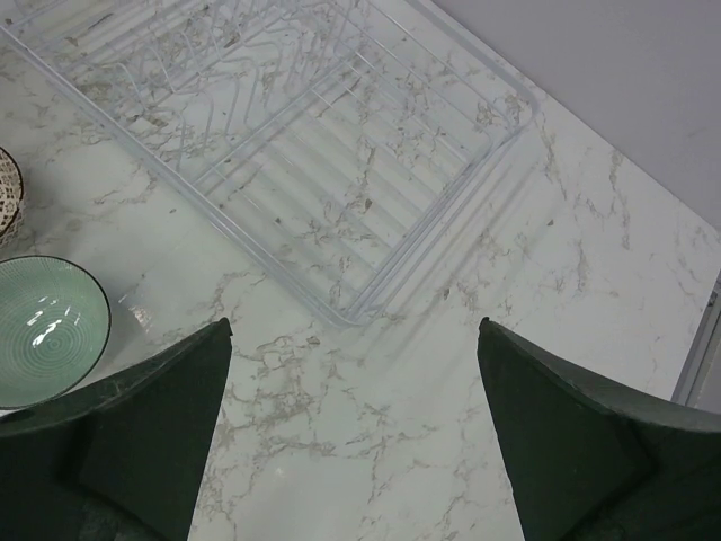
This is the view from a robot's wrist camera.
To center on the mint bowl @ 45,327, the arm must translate left.
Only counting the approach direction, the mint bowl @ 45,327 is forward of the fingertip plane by 4.6 in.
